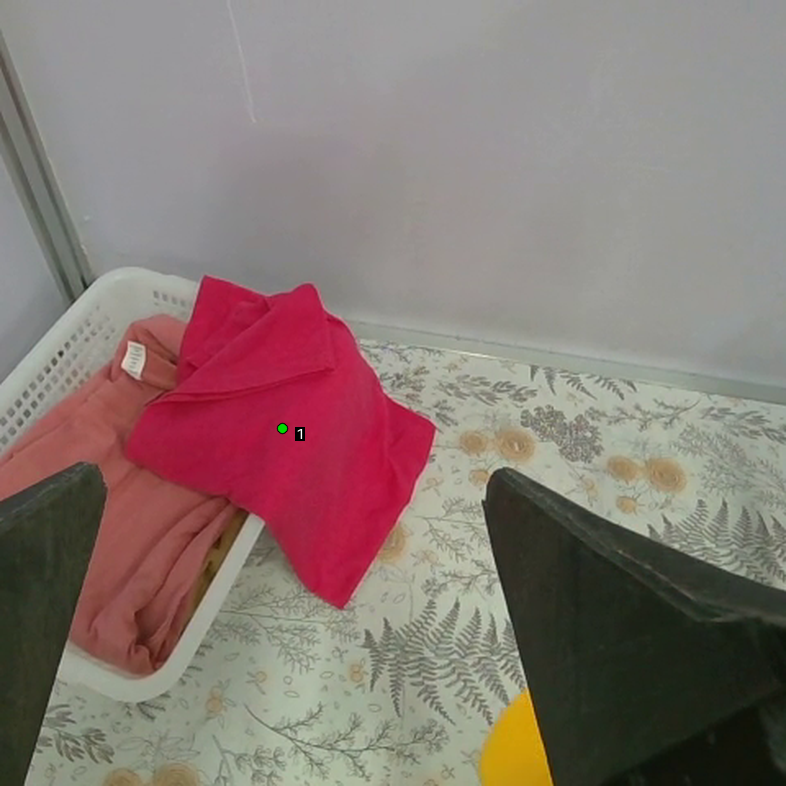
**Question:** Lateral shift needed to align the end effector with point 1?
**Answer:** left: 1.1 cm

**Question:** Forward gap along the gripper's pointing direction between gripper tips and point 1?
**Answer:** 23.2 cm

